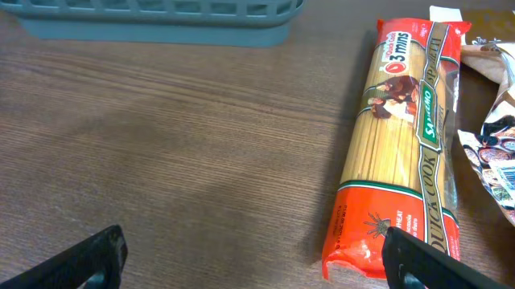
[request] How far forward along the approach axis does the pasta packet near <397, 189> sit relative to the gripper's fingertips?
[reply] 7.6 cm
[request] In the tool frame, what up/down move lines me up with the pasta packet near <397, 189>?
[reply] 3.0 cm down
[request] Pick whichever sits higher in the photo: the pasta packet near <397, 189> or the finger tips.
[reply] the pasta packet near <397, 189>
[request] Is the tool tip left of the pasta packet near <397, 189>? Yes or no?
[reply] yes
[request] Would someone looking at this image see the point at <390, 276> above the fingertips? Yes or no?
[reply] no
